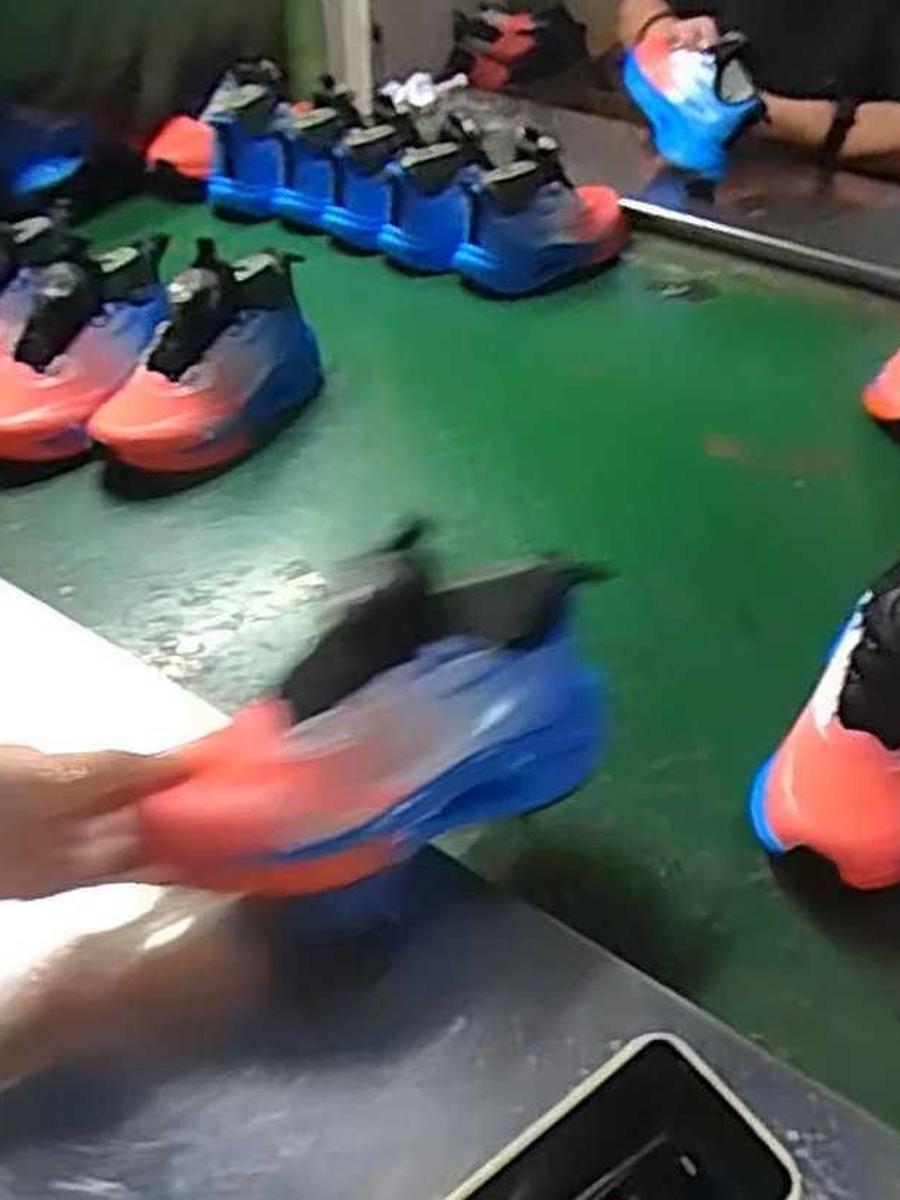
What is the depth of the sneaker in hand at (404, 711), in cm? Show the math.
Edge pixels: (570, 559), (250, 894)
Real size parallel to the image plane: about 20.4 cm
Size in pixels = sqrt((570 - 250)^2 + (894 - 559)^2) = 463 px
Focal length: about 1040 px
Distance = focal length * real size / size in pixels = 1040 * 20.4 / 463 = 45.8 cm
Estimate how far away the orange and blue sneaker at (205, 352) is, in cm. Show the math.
Edge pixels: (293, 254), (153, 495)
Real size parallel to the image plane: about 21.6 cm
Size in pixels = sqrt((293 - 153)^2 + (495 - 254)^2) = 279 px
Distance = focal length * real size / size in pixels = 1040 * 21.6 / 279 = 80.5 cm
